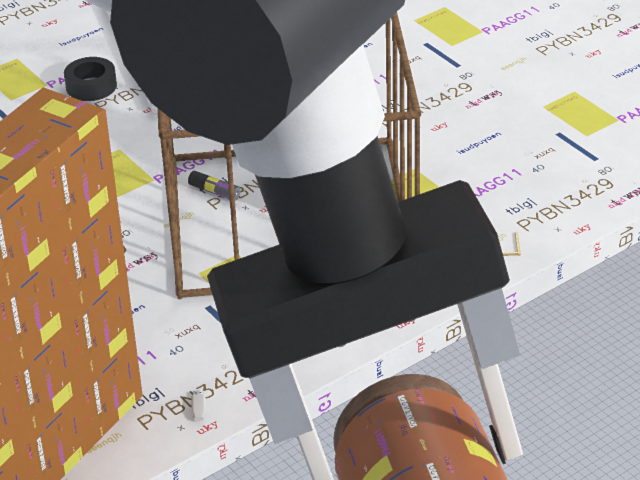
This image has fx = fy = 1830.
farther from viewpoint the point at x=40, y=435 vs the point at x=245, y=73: The point at x=40, y=435.
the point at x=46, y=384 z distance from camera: 1.4 m.
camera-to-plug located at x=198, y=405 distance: 1.5 m.
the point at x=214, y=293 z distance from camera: 0.8 m.
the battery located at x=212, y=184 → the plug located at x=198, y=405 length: 0.3 m.
